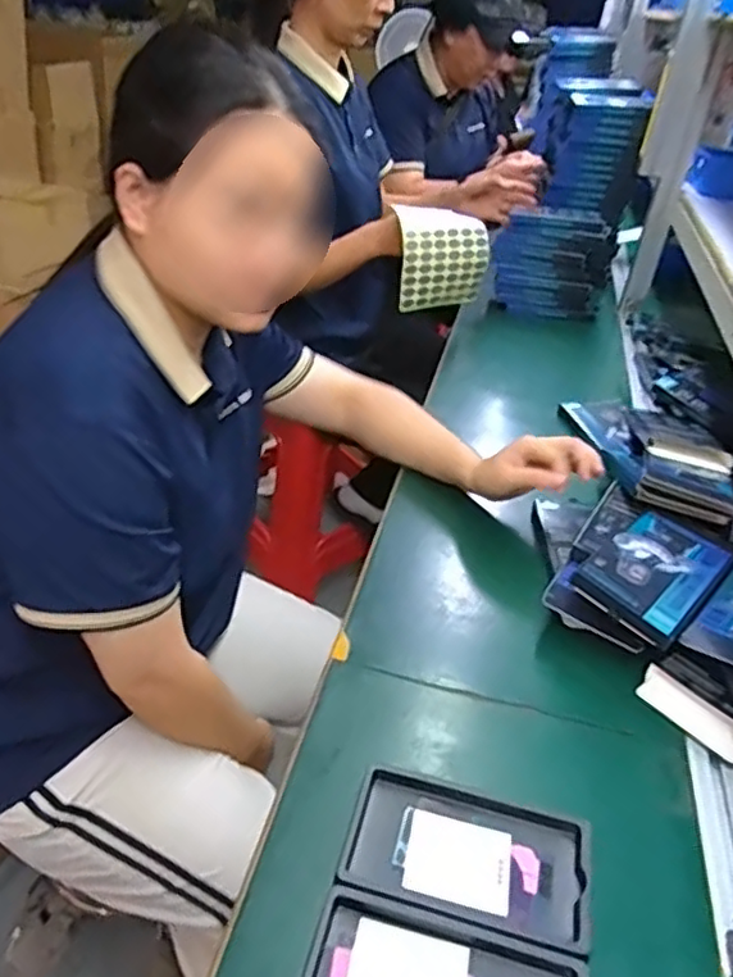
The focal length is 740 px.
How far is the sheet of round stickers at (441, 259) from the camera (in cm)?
119.2
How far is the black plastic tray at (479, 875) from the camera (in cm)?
50.5
